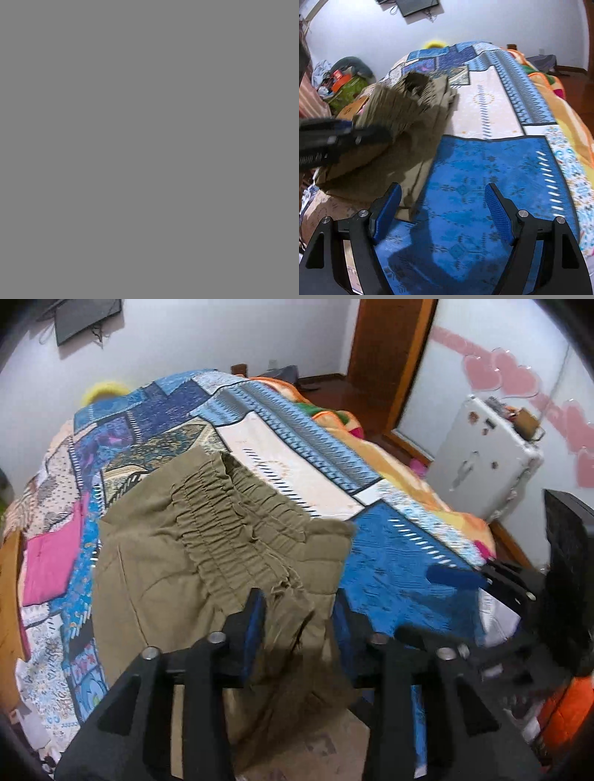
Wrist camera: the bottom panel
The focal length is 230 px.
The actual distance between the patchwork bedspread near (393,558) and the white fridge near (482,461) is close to 75 centimetres.
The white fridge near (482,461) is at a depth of 62 centimetres.
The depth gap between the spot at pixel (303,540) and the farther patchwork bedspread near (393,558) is 7 centimetres.
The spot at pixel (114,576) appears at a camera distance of 16 centimetres.
